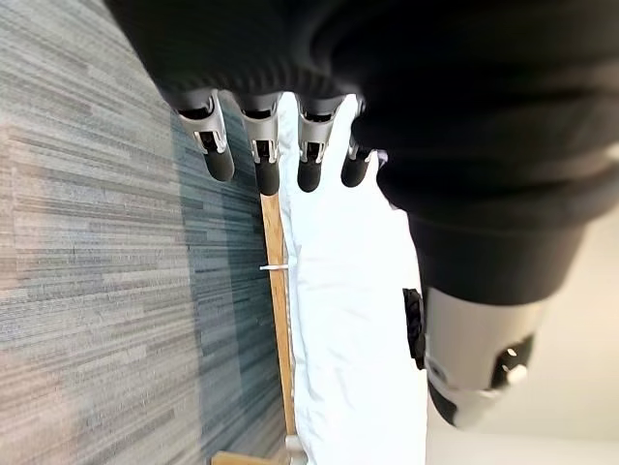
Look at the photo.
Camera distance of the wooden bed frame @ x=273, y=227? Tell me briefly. Somewhere near 34.5 in.
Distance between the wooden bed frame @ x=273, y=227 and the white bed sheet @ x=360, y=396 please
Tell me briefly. 20.0 in or so.
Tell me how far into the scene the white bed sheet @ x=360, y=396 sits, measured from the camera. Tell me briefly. Looks like 30.3 in.
